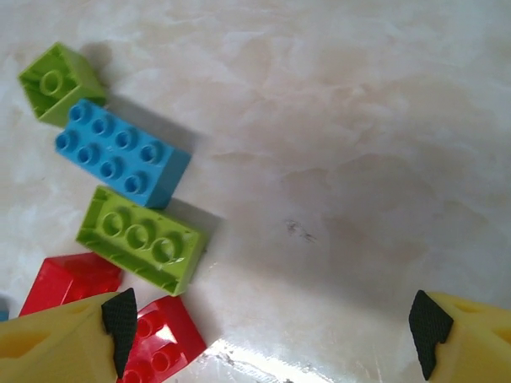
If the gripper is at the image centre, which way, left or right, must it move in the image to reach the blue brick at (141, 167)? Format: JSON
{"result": "left"}

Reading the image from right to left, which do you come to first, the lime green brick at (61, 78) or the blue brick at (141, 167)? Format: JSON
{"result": "the blue brick"}

